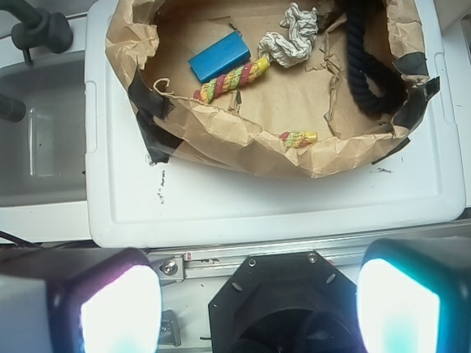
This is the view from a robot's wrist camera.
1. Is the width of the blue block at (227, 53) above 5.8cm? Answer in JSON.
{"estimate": false}
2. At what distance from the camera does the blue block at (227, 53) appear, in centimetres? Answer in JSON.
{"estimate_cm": 28.1}
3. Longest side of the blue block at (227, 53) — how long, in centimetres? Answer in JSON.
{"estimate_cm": 5.9}
